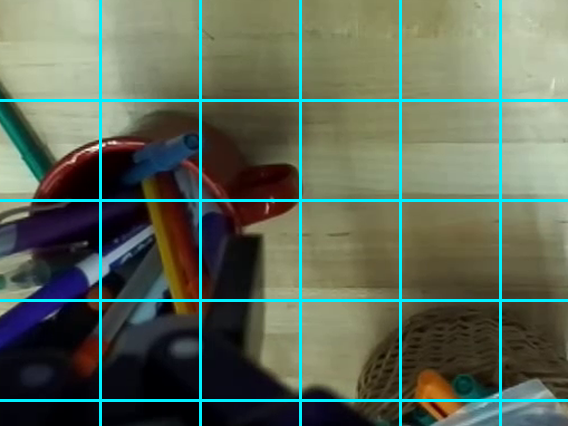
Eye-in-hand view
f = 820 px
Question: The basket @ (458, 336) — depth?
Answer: That's 39.5 centimetres.

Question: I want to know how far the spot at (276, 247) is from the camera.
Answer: That's 43.4 centimetres.

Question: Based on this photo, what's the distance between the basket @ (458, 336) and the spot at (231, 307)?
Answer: That's roughly 28.5 centimetres.

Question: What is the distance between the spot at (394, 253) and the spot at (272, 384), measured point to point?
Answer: Looks like 32.6 centimetres.

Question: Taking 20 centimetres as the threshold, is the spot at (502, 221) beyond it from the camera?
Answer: Yes.

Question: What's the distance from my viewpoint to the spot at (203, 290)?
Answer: It's roughly 33.8 centimetres from the lens.

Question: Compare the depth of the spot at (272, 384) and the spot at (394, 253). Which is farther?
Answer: The spot at (394, 253) sits farther back.

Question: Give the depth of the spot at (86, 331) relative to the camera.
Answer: About 34.4 centimetres.

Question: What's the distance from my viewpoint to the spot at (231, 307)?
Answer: 12.9 centimetres from the camera.

